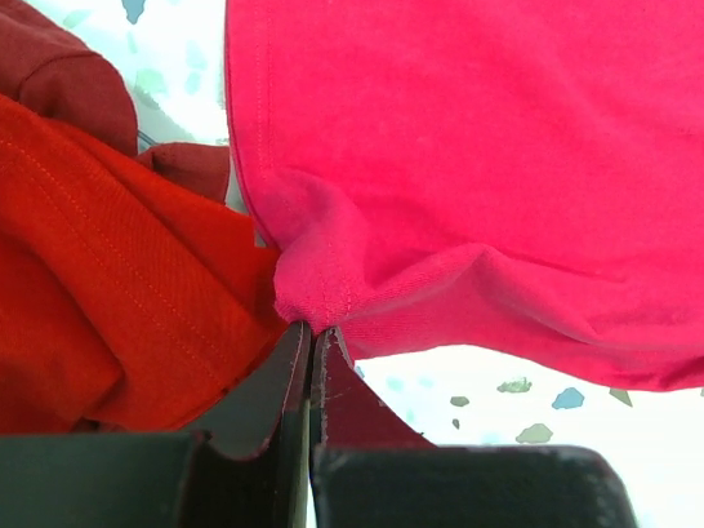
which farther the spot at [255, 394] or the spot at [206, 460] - the spot at [255, 394]
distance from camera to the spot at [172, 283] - 153 mm
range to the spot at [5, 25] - 153 mm
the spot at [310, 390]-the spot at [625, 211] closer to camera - the spot at [310, 390]
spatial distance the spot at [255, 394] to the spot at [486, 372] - 201 mm
